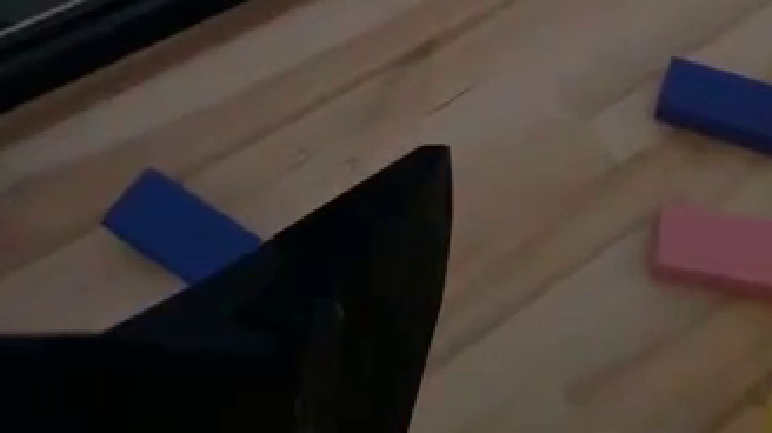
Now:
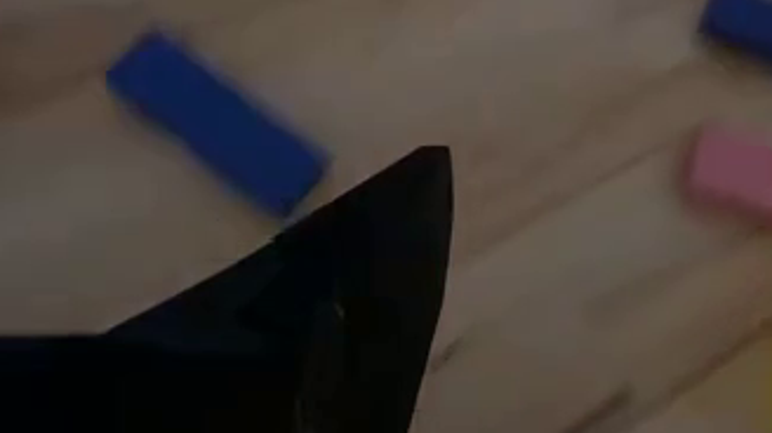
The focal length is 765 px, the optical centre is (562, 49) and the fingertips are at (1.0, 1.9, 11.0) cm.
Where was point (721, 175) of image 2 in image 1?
[686, 252]
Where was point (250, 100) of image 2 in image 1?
[241, 223]
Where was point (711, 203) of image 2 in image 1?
[679, 280]
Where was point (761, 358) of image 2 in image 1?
[741, 431]
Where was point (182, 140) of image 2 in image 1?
[173, 274]
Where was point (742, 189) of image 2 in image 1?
[709, 262]
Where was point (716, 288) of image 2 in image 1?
[691, 364]
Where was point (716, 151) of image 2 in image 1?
[680, 229]
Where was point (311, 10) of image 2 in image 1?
[293, 136]
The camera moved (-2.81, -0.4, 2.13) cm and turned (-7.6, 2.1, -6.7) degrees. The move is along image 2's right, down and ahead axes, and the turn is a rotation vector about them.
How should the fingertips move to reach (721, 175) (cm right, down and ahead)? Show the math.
In image 1: (686, 252)
Lens distortion: small
Corrected for the turn = (686, 252) rotated by (7.6, -2.1, 6.7) degrees = (637, 157)
Parallax in x = 637 - 721 = -84 px
Pixels from centre = 637 - 562 = 75 px
Depth = (focal length × move right - pixels from centre × move ahead) / parallax = (765 × (-2.81) - 75 × 2.13) / (-84) = (-2149.65 - 159.75) / (-84) = -2309.4 / (-84) = 27.5 cm
Right of the camera = (x - centre x) × depth / focal length = (721 - 562) × 27.5 / 765 = 5.7 cm
Down from the camera = (y - centre y) × depth / focal length = (175 - 49) × 27.5 / 765 = 4.5 cm
From the fingertips = (right, down, depth) - fingertips = (5.7, 4.5, 27.5) - (1.0, 1.9, 11.0) = (4.7, 2.6, 16.5) cm
Between the fingers? no
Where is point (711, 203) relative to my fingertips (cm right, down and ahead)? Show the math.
In image 1: (679, 280)
Lens distortion: small
Corrected for the turn = (679, 280) rotated by (7.6, -2.1, 6.7) degrees = (626, 182)
Parallax in x = 626 - 711 = -85 px
Pixels from centre = 626 - 562 = 64 px
Depth = (focal length × move right - pixels from centre × move ahead) / parallax = (765 × (-2.81) - 64 × 2.13) / (-85) = (-2149.65 - 136.32) / (-85) = -2285.97 / (-85) = 26.9 cm
Right of the camera = (x - centre x) × depth / focal length = (711 - 562) × 26.9 / 765 = 5.2 cm
Down from the camera = (y - centre y) × depth / focal length = (203 - 49) × 26.9 / 765 = 5.4 cm
From the fingertips = (right, down, depth) - fingertips = (5.2, 5.4, 26.9) - (1.0, 1.9, 11.0) = (4.2, 3.5, 15.9) cm
Between the fingers? no
